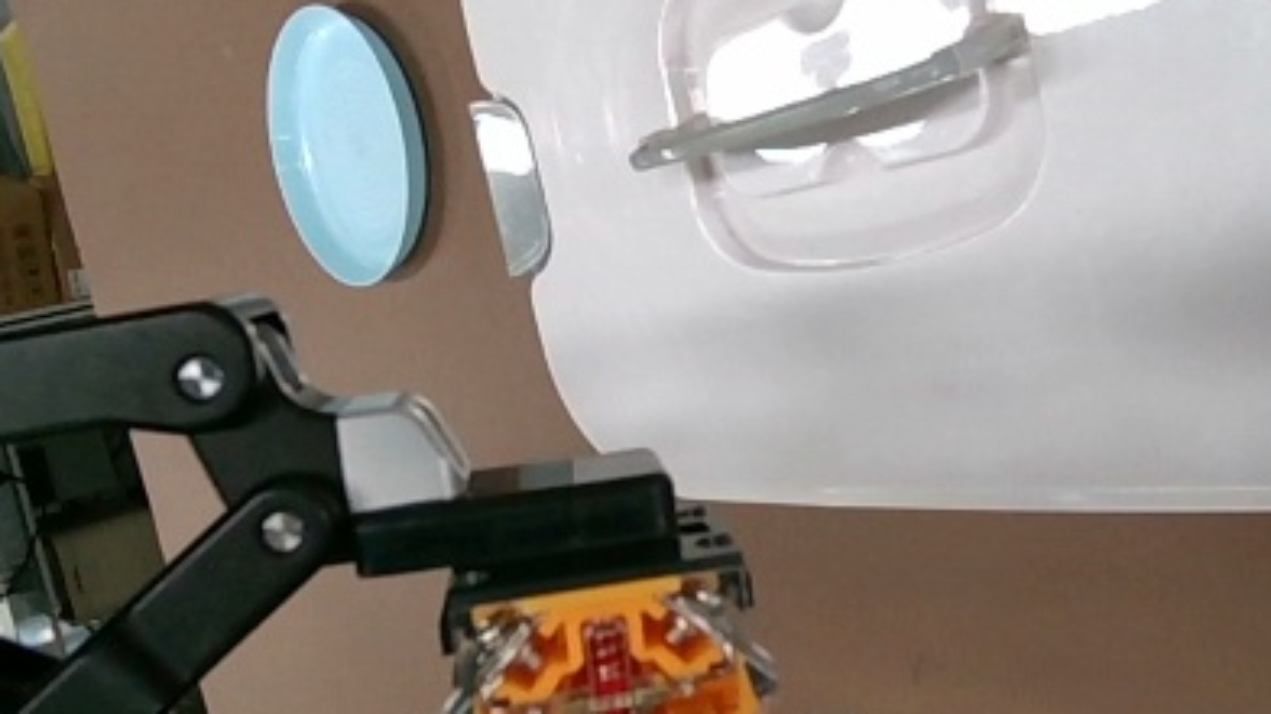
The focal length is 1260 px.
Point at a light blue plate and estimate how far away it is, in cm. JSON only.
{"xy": [342, 108], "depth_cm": 82.4}
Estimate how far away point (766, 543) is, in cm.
63.4
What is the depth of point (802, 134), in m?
0.352
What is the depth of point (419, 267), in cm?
81.9
